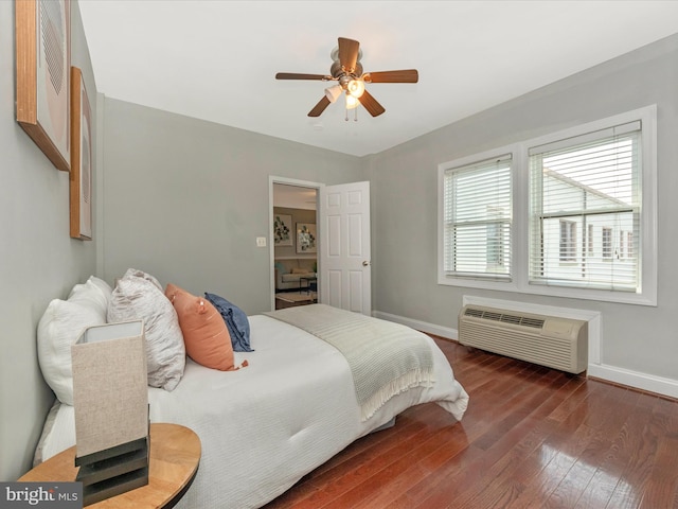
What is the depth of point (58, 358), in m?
0.970
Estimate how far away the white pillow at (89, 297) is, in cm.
140.1
